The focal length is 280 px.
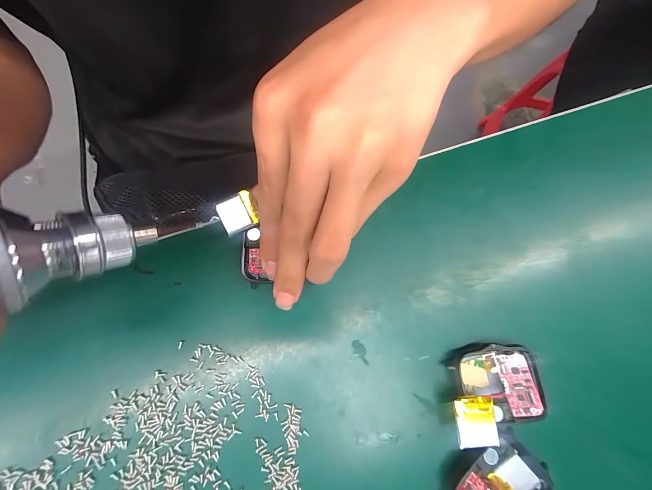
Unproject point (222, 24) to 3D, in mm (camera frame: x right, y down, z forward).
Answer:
(-79, -168, 210)

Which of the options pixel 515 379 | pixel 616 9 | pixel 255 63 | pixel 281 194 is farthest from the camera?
pixel 616 9

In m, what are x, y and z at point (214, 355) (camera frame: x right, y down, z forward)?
(-0.061, 0.061, 0.152)

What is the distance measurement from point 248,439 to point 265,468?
0.64 inches

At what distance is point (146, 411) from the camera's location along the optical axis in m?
0.14

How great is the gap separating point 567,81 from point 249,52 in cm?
62.5

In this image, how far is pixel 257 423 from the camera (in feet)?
0.47

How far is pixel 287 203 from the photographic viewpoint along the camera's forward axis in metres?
0.12

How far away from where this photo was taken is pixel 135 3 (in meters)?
0.18

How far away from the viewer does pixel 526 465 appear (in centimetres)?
13.5

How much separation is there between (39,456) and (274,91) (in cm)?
20.8

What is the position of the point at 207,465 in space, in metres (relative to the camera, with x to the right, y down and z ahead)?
(-0.060, 0.111, 0.139)

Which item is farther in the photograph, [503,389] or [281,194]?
[503,389]

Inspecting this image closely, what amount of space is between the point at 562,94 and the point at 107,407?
786 millimetres

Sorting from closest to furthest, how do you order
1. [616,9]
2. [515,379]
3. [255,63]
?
[515,379], [255,63], [616,9]

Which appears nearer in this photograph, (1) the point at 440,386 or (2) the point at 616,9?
(1) the point at 440,386

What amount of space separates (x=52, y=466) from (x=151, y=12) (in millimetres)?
274

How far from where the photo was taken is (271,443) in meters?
0.14

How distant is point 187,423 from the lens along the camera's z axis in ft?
0.47

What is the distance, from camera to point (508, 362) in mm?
148

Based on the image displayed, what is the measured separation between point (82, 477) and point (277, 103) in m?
0.20

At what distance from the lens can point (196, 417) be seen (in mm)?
145

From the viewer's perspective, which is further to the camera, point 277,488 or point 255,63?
point 255,63
